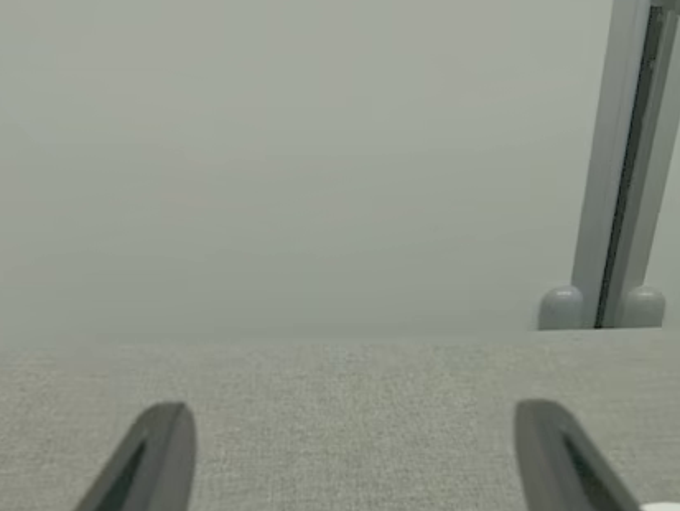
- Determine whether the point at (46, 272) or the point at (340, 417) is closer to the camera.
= point at (340, 417)
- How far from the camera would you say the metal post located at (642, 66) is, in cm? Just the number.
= 67.1
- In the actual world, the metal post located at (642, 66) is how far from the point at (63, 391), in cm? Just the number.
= 52.8
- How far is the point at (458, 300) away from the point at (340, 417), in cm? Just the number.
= 42.8
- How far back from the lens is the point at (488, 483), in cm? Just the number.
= 27.5
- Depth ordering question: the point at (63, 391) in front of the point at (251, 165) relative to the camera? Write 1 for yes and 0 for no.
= 1
